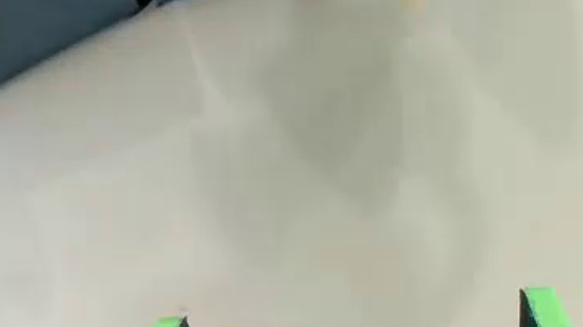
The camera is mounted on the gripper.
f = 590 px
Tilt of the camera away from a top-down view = 15°
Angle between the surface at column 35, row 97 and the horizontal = 0°
